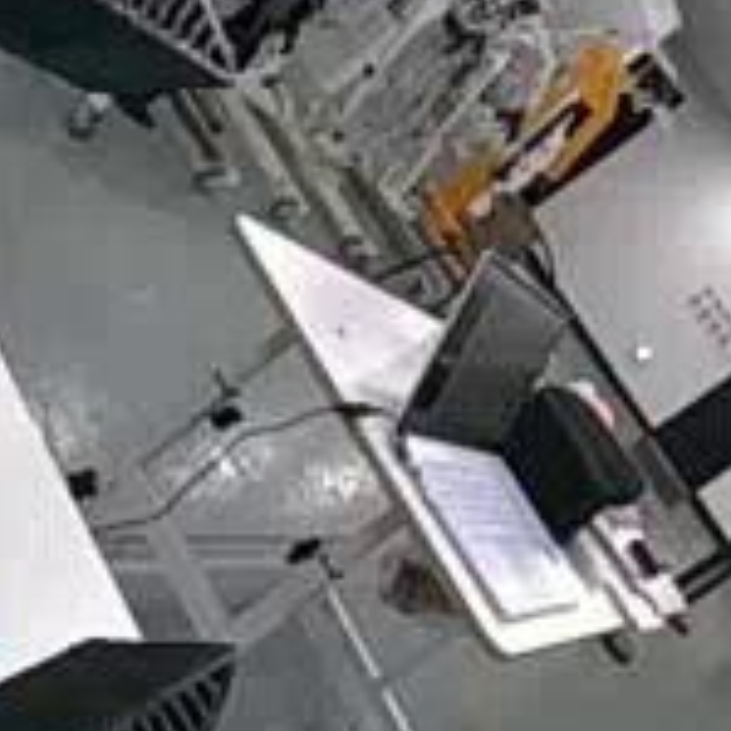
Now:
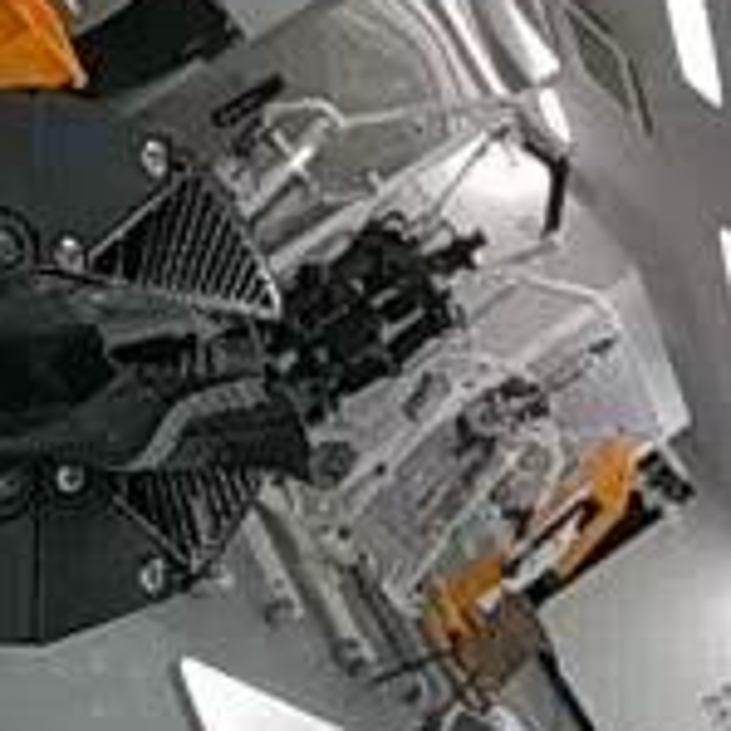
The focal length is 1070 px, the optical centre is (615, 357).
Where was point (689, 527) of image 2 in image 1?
[678, 134]
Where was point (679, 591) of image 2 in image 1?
[665, 198]
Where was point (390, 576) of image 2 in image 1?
[385, 178]
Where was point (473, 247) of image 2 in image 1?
out of view
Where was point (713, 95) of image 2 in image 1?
out of view
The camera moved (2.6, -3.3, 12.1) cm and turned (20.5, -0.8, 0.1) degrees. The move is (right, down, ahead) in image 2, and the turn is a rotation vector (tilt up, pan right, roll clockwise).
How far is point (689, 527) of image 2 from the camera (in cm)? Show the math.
In image 1: (678, 134)
Lens distortion: small
With the camera's turn undone = (678, 134) rotated by (-20.5, 0.8, -0.1) degrees = (692, 521)
Shift in y = 521 - 527 = -6 px, too small to triangulate
Depth by eye: about 849.2 cm
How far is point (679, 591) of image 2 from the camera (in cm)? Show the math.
In image 1: (665, 198)
Lens distortion: small
With the camera's turn undone = (665, 198) rotated by (-20.5, 0.8, -0.1) degrees = (681, 585)
Shift in y = 585 - 591 = -6 px, too small to triangulate
Depth by eye: about 832.8 cm
